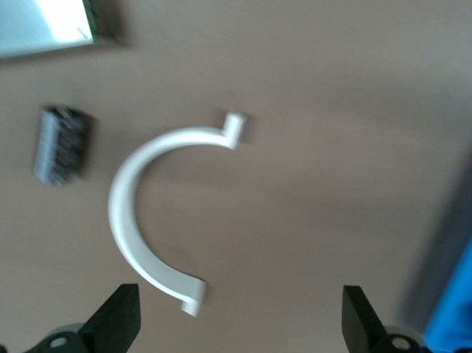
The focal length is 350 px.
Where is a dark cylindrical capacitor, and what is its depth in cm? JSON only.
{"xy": [65, 126], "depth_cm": 27.3}
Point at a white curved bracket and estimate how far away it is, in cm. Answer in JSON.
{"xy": [185, 287], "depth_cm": 32.9}
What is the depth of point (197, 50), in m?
0.271
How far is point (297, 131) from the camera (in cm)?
28.7
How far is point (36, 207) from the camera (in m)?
0.329
